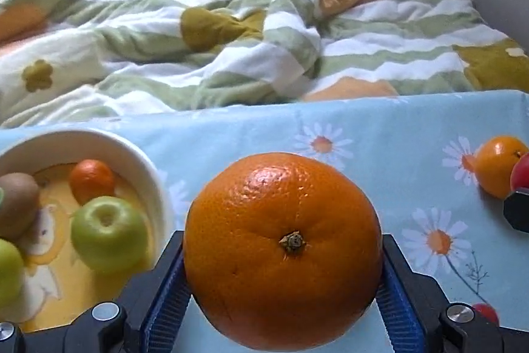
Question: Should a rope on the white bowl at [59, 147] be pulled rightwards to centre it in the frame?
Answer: yes

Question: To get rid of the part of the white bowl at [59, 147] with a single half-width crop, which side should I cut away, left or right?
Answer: left

